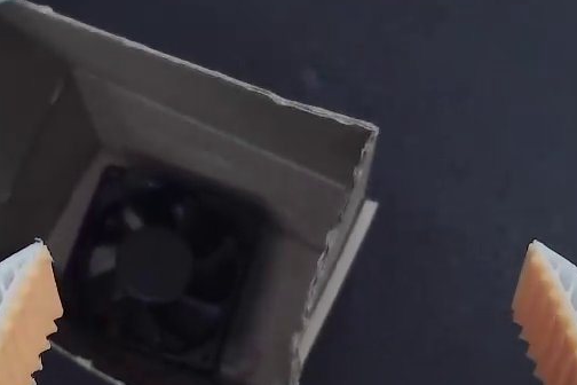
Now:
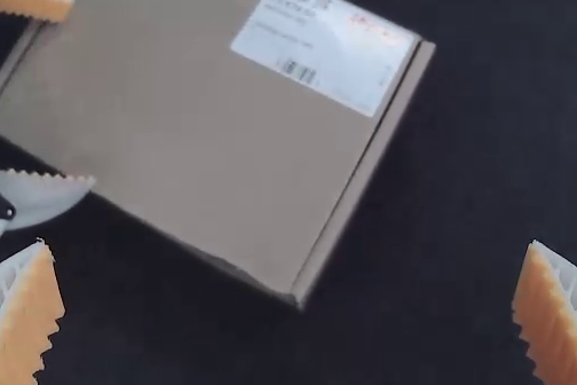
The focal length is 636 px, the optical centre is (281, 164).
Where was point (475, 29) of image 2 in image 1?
[417, 171]
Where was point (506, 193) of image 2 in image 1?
[451, 330]
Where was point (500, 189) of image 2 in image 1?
[445, 328]
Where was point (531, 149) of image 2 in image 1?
[475, 286]
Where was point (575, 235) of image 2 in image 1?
[521, 363]
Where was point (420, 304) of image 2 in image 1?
out of view
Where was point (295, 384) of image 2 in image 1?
out of view
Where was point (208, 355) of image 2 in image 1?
out of view
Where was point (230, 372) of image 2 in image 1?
out of view
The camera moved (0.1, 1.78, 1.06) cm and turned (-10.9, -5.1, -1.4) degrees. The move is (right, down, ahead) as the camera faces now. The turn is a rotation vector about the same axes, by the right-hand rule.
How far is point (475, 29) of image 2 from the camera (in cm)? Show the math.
In image 1: (417, 171)
Lens distortion: too large to triangulate
Estimated depth ~ 37.4 cm
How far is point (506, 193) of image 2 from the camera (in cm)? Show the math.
In image 1: (451, 330)
Lens distortion: too large to triangulate
Estimated depth ~ 34.3 cm
